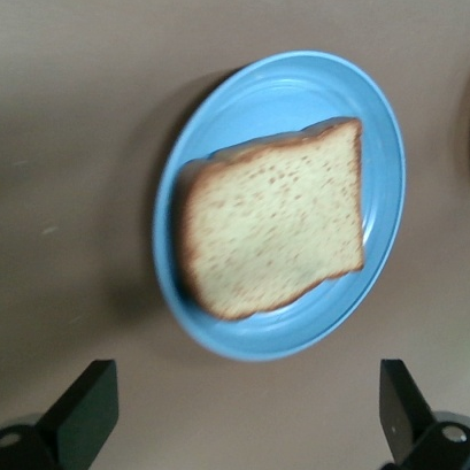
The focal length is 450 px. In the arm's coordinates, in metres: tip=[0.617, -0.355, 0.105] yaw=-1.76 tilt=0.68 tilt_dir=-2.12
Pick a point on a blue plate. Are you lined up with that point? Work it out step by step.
Blue plate: at (384, 161)
Where the gripper would land, going straight down: (136, 262)
Gap right in the image ≈ 0.184 m
Gap up in the image ≈ 0.033 m
Image right, in the arm's axes = (cos(yaw), sin(yaw)) = (cos(-1.76), sin(-1.76)) = (-0.188, -0.982)
Image up, in the arm's axes = (-sin(yaw), cos(yaw)) = (0.982, -0.188)
Move = gap right * image right + gap up * image up = 0.184 * (-0.188, -0.982) + 0.033 * (0.982, -0.188) = (-0.002, -0.187) m
Goal = tip + move = (0.617, -0.355) + (-0.002, -0.187) = (0.615, -0.542) m
Distance to move = sqrt((-0.002)^2 + (-0.187)^2) = 0.187 m
Lined up (within 0.02 m)? 0.187 >= 0.02, so no
